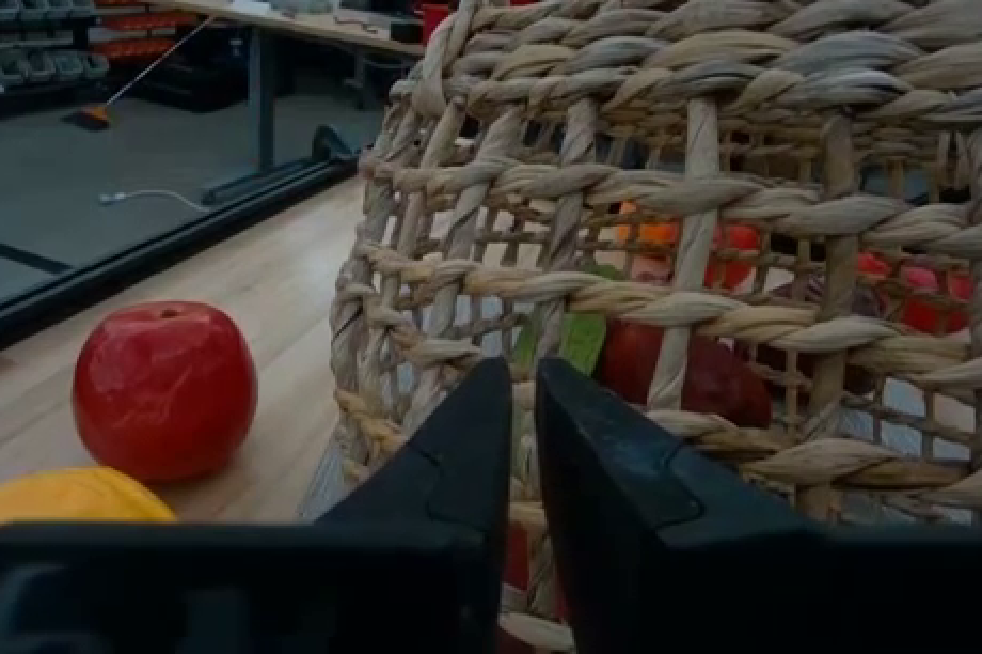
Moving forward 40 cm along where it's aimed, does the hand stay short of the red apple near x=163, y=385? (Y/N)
N.
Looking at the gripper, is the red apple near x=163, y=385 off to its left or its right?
Left.
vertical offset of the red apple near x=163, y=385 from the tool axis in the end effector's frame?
Down 9.0 cm.
